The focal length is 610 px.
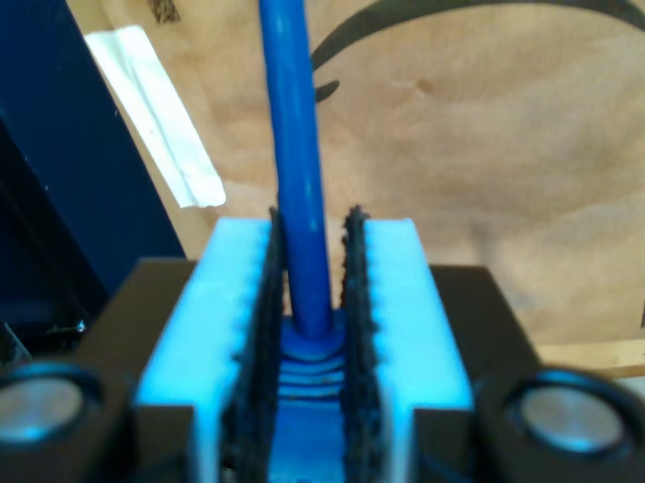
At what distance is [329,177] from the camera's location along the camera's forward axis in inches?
20.31

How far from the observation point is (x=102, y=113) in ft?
1.657

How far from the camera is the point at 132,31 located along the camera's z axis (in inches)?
17.65

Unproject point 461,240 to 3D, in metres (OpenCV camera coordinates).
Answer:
(0.116, 0.001, 0.544)

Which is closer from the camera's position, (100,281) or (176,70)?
(176,70)

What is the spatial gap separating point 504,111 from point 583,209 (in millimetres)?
118

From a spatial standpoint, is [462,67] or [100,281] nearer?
[462,67]

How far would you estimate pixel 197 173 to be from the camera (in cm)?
52.3

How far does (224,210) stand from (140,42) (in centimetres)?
15.6

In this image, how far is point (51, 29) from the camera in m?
0.457

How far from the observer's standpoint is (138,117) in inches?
19.49

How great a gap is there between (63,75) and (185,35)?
113 millimetres

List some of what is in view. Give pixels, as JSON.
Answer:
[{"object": "cable", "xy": [297, 151]}]

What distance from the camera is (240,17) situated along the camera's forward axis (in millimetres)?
435

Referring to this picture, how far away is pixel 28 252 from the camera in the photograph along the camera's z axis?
595 millimetres

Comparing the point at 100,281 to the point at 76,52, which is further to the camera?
the point at 100,281

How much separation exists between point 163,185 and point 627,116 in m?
0.378

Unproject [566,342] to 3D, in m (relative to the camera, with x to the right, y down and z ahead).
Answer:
(0.230, 0.100, 0.600)
